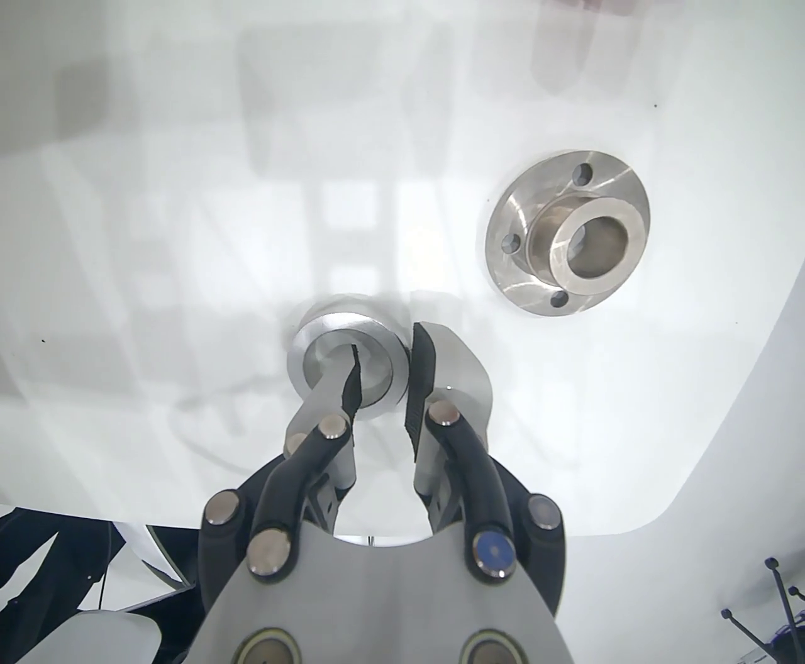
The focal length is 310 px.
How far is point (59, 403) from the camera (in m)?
0.155
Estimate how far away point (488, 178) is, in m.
0.106
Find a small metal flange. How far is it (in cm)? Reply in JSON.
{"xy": [568, 229], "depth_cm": 9.2}
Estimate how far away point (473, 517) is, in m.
0.061
